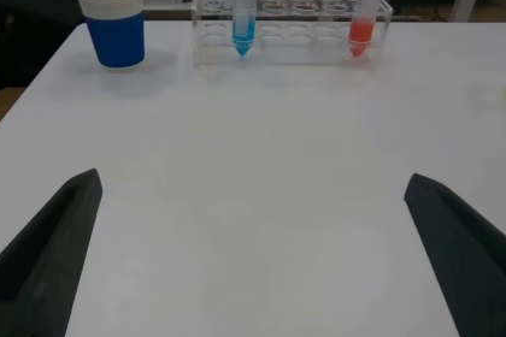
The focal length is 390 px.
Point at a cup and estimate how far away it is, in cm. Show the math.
Location: (112, 13)
Edge pixels: (88, 26), (142, 25)
Size in pixels = √((142 - 88)² + (26 - 25)²) = 54 px
True size ≈ 6.3 cm
Depth = focal length · true size / size in pixels = 390 · 6.3 / 54 = 45.5 cm
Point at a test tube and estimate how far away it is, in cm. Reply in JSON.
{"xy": [243, 15], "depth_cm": 46.1}
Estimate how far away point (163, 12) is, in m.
1.980
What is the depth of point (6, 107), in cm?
175.7
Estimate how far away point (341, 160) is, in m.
0.362
